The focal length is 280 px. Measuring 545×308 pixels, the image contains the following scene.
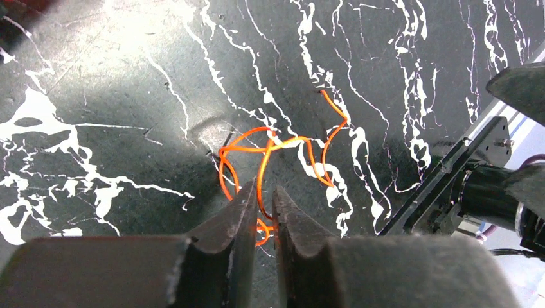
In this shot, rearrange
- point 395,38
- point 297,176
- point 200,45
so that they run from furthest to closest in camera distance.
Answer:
point 395,38, point 297,176, point 200,45

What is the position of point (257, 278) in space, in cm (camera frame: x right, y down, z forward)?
(-0.8, 9.1, 20.7)

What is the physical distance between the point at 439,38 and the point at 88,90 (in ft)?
0.951

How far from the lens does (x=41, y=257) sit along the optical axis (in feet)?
0.105

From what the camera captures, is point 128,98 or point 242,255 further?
point 128,98

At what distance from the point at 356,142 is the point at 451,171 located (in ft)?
0.509

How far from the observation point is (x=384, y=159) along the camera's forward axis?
9.94 inches

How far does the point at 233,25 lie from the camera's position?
0.164m

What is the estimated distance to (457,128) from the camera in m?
0.302

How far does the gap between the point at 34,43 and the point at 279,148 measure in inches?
5.59

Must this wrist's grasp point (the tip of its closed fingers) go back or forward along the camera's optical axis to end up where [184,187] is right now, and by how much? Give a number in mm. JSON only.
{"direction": "forward", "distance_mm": 18}

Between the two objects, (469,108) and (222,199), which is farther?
(469,108)

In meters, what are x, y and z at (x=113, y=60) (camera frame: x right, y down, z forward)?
(-0.077, -0.048, 0.138)

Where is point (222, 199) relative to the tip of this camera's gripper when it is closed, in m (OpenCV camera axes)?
(-0.027, 0.010, 0.032)

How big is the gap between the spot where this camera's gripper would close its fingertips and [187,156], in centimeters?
5.1

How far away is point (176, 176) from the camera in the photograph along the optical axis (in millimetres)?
165

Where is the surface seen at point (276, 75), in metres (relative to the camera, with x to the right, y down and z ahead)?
(0.006, -0.054, 0.184)

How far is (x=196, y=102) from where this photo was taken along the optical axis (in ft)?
0.533

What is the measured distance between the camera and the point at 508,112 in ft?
1.158

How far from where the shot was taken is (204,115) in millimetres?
166

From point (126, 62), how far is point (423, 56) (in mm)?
247

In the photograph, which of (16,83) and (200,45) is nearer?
(16,83)

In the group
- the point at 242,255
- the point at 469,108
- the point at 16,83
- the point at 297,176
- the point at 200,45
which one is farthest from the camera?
the point at 469,108

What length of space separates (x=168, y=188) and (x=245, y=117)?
0.065 meters

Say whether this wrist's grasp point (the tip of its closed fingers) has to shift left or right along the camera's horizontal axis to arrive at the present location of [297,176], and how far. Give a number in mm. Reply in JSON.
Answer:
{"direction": "right", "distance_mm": 25}

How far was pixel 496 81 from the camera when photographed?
0.431ft

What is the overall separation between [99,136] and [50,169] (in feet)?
0.088
